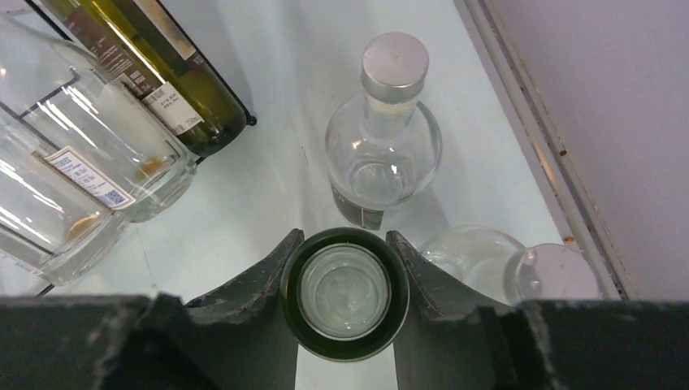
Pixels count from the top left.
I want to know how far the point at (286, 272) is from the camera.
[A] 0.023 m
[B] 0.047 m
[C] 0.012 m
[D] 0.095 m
[D]

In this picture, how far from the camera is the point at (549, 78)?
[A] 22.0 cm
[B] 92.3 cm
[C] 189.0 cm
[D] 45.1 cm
[D]

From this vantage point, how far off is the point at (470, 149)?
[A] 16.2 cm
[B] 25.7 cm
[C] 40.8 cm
[C]

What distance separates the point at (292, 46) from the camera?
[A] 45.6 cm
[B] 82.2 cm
[A]

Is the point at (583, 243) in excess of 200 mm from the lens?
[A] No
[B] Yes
[B]

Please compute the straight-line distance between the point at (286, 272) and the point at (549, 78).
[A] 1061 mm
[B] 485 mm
[B]

